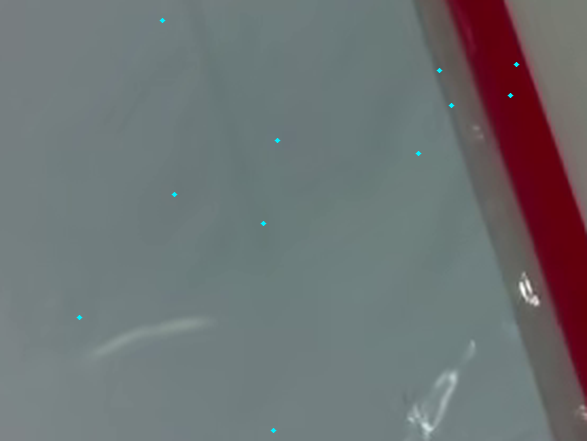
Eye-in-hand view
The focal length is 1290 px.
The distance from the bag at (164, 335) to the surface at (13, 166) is 5.2cm.
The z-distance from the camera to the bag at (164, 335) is 25.4cm.
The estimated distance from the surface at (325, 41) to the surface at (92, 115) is 5.2cm.
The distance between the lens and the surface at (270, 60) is 26.0cm.
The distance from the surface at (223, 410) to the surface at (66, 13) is 9.4cm.
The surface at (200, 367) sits 25.0cm from the camera.
